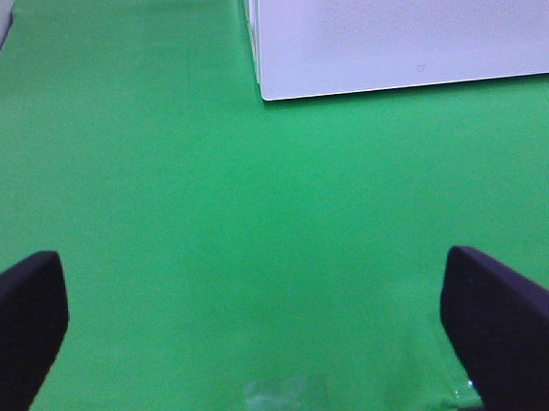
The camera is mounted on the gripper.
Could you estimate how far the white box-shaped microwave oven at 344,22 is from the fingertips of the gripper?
39.9cm.
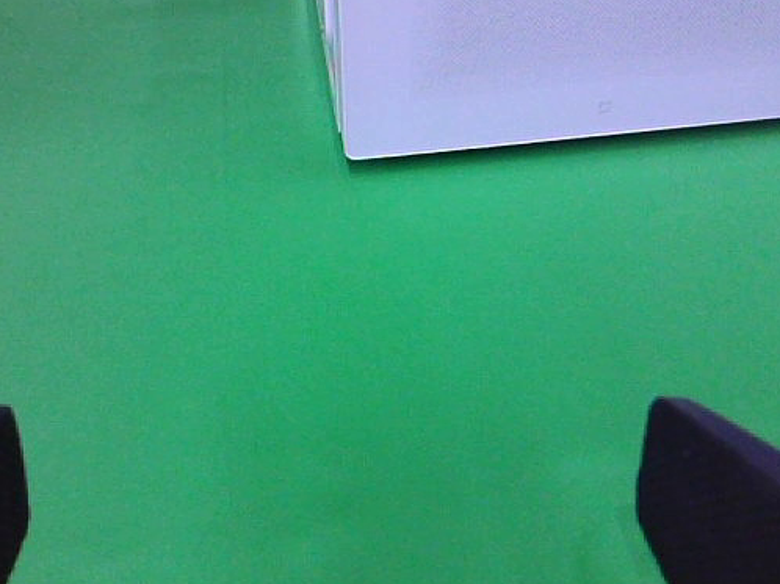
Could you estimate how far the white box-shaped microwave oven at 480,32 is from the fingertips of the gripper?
39.9cm.
